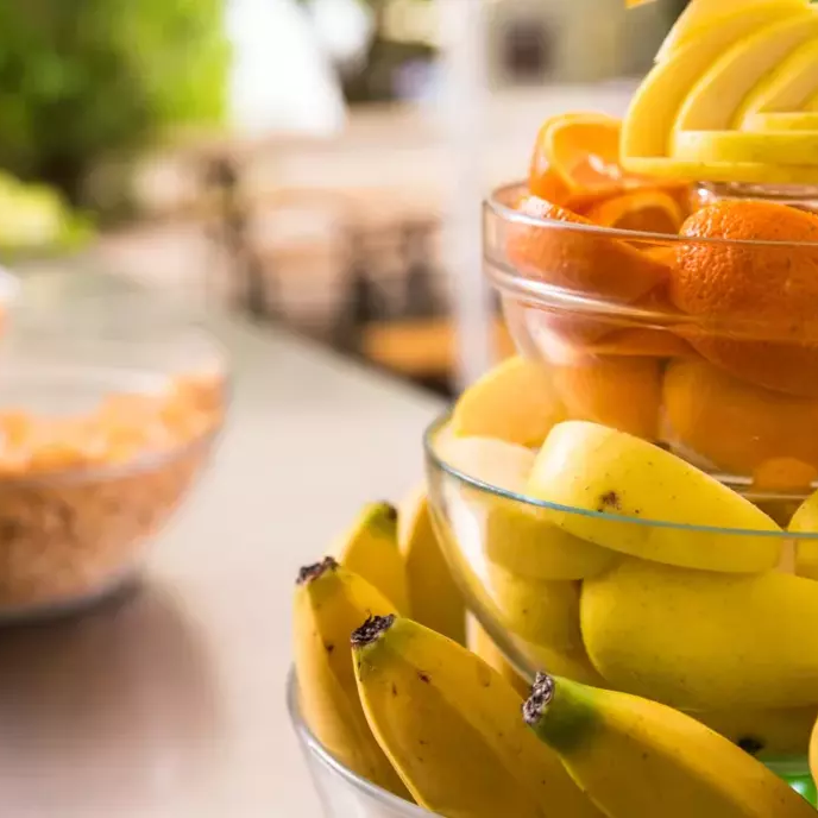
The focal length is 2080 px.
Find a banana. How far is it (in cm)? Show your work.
Location: (652, 757)
Endpoints: (524, 709), (817, 816)
Size in the image = √((817 - 524)² + (816 - 709)²) = 312 px
True size ≈ 8.3 cm
Distance = focal length · true size / size in the image = 2080 · 8.3 / 312 = 55.3 cm
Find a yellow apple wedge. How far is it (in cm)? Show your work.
Location: (648, 498)
Endpoints: (535, 457), (779, 557)
Size in the image = √((779 - 535)² + (557 - 457)²) = 264 px
True size ≈ 7.4 cm
Distance = focal length · true size / size in the image = 2080 · 7.4 / 264 = 58.3 cm
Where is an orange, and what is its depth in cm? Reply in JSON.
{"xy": [790, 300], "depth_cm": 58.2}
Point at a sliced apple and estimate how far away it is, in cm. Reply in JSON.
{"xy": [749, 171], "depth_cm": 61.3}
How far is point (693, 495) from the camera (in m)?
0.585
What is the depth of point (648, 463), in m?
0.591
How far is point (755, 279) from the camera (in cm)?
58.2
